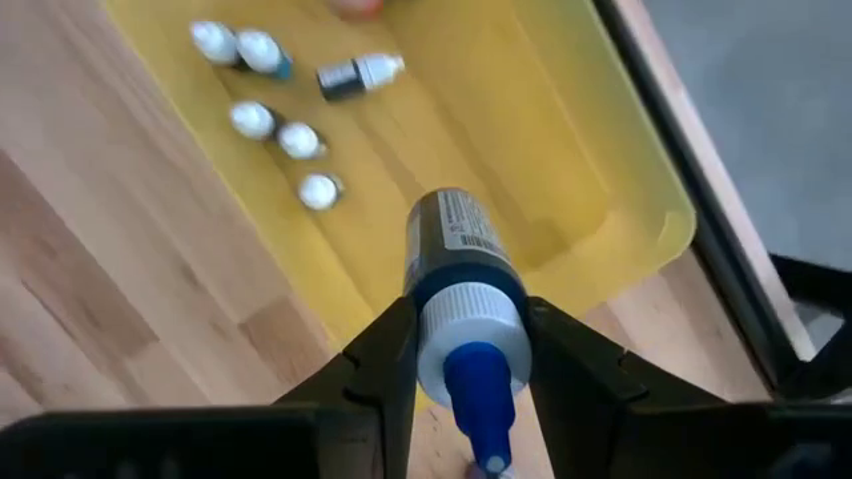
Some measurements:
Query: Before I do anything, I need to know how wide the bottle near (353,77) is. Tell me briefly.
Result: The real-world width of the bottle near (353,77) is close to 1.8 cm.
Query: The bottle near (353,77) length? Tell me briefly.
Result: A ruler laid along the bottle near (353,77) would read about 5.0 cm.
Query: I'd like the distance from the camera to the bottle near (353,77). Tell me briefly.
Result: The depth of the bottle near (353,77) is 23.9 cm.
